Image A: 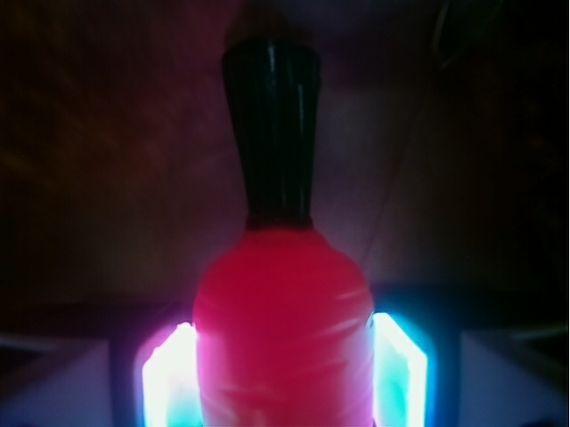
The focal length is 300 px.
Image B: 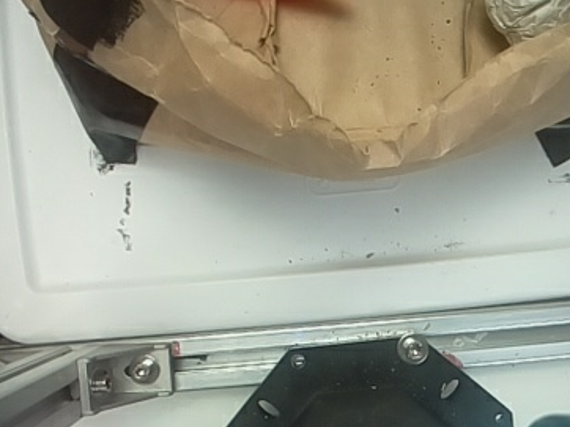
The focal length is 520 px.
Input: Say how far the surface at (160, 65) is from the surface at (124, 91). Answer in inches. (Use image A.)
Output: 0.6 inches.
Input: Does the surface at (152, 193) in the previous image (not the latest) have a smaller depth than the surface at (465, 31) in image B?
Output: Yes.
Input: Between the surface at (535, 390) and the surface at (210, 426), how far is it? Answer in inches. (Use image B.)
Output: 7.2 inches.
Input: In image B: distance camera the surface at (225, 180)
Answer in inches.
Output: 11.5 inches.
